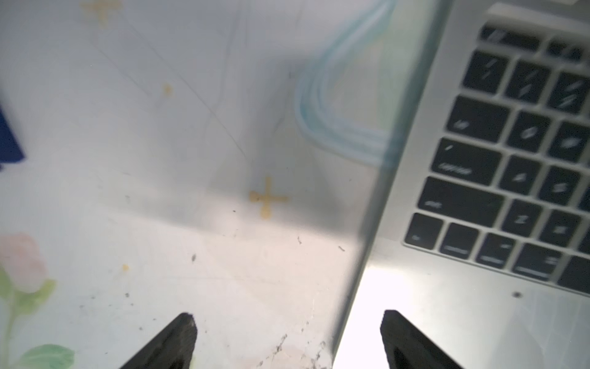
Question: The laptop at column 478, row 264: how far in front of the fingers, along the direction the hand points (mm)? Reply in plain English.
Answer: Looking down the gripper's axis, the fingertips are behind the laptop at column 478, row 264 by 22 mm.

Question: If the end effector should aim straight at the laptop at column 478, row 264, what in-plane move is needed (mm)? Reply in plain English.
Answer: The in-plane displacement between the gripper axis and the laptop at column 478, row 264 amounts to 103 mm right and 7 mm up.

